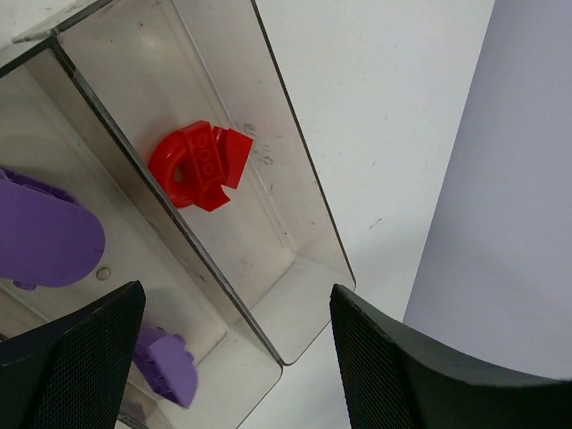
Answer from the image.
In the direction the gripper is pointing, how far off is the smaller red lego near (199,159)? roughly 0.082 m
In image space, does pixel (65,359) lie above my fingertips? no
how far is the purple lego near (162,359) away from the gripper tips roughly 0.089 m
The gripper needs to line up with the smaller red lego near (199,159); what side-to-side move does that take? left by 0.022 m
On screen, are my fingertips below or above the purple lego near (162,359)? above
